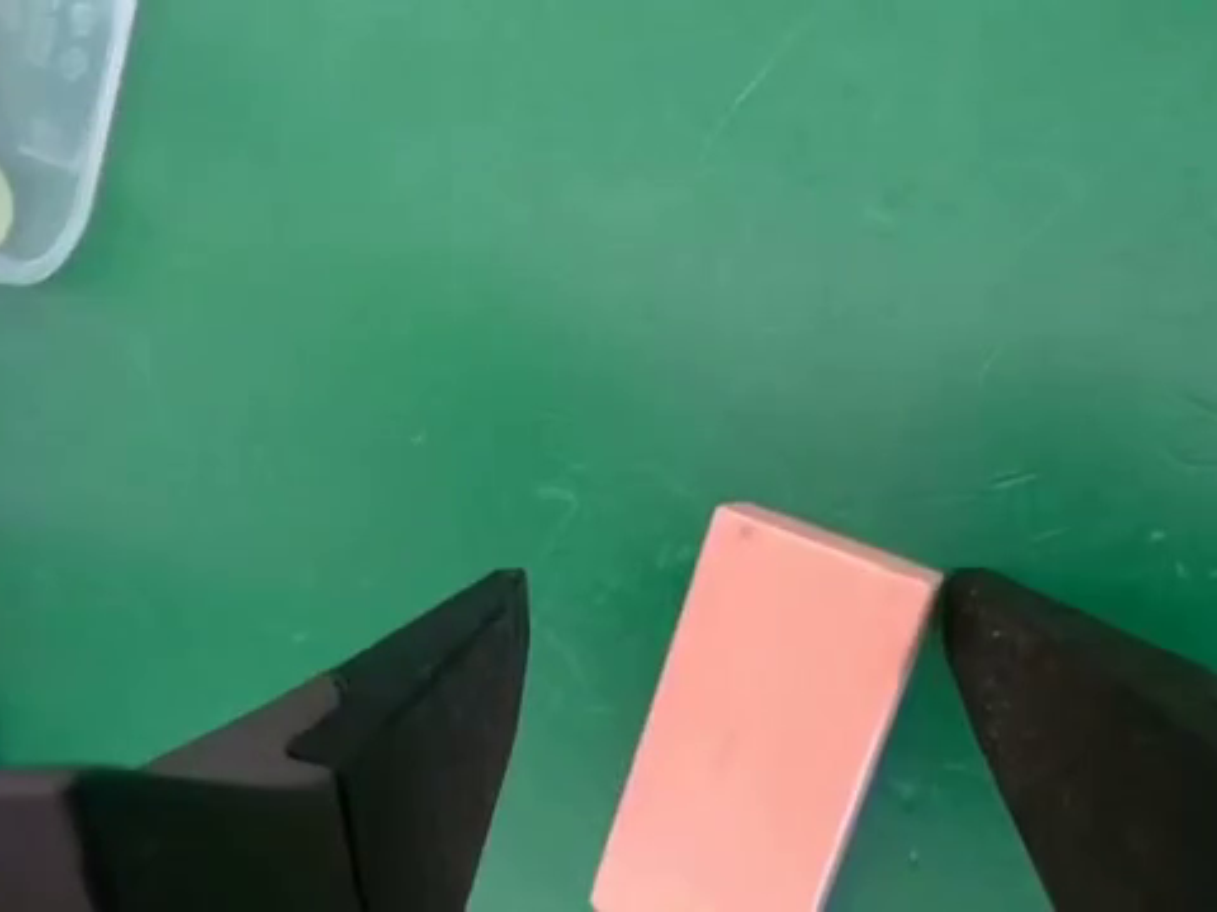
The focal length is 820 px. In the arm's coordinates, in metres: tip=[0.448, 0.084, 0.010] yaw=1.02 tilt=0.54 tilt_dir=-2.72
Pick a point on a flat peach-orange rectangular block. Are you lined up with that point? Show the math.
Flat peach-orange rectangular block: pixel (769, 710)
Going straight down, the gripper lands at: (737, 598)
Offset right in the picture ≈ 0.005 m
Offset up in the picture ≈ -0.014 m
Picture right, in the arm's axes = (cos(yaw), sin(yaw)) = (cos(1.02), sin(1.02)) = (0.523, 0.852)
Picture up, in the arm's axes = (-sin(yaw), cos(yaw)) = (-0.852, 0.523)
Move = offset right * picture right + offset up * picture up = 0.005 * (0.523, 0.852) + (-0.014) * (-0.852, 0.523) = (0.015, -0.003) m
Goal = tip + move = (0.448, 0.084) + (0.015, -0.003) = (0.463, 0.081) m
Distance to move = sqrt(0.015^2 + (-0.003)^2) = 0.015 m
Lined up (within 0.02 m)? 0.015 < 0.02, so yes
